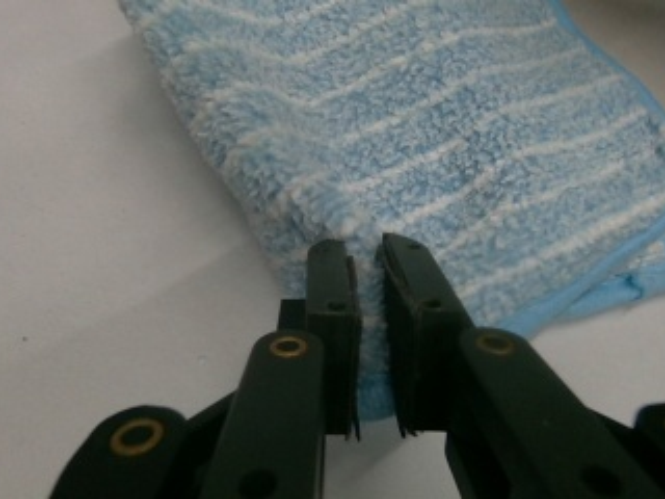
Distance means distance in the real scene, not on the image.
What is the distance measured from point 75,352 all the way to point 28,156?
6.0 centimetres

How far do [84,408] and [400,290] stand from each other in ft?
0.26

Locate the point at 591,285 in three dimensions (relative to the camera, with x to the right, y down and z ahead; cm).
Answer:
(6.5, 0.9, 11.6)

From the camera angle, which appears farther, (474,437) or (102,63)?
(102,63)

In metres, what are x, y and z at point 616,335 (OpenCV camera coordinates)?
(0.083, 0.025, 0.135)

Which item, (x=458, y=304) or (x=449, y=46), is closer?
(x=458, y=304)

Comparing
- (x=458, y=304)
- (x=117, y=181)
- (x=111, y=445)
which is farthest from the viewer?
(x=117, y=181)

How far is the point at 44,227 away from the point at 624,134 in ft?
0.55

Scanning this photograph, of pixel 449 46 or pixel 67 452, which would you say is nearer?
pixel 67 452

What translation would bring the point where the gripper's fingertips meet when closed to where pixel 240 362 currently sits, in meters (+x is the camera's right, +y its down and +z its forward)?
(-0.029, 0.021, 0.000)

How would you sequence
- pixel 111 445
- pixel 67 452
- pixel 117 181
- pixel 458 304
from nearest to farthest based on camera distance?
pixel 111 445, pixel 458 304, pixel 67 452, pixel 117 181

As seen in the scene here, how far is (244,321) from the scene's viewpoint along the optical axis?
0.12m

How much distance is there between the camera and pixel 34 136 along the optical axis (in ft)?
0.42

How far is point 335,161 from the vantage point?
10.9 centimetres

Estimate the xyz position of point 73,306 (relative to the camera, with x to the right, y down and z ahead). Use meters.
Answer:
(-0.066, 0.015, 0.112)

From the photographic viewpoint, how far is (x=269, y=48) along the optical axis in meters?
0.12

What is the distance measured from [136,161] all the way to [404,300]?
0.09m

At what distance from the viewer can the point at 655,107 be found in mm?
149

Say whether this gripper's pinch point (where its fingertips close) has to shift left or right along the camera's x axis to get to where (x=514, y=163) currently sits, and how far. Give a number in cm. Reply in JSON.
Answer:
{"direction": "right", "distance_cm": 4.0}

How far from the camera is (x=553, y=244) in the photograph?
4.18 inches

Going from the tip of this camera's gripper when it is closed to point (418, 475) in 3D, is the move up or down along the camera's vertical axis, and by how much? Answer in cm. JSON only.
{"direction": "down", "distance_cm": 4.8}

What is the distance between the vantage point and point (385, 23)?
0.441 ft

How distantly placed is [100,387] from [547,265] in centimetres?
10.9

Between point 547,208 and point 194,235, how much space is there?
92mm

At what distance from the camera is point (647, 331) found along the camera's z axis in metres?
0.14

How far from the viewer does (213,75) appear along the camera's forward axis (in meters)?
0.10

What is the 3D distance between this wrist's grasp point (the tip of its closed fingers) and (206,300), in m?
0.04
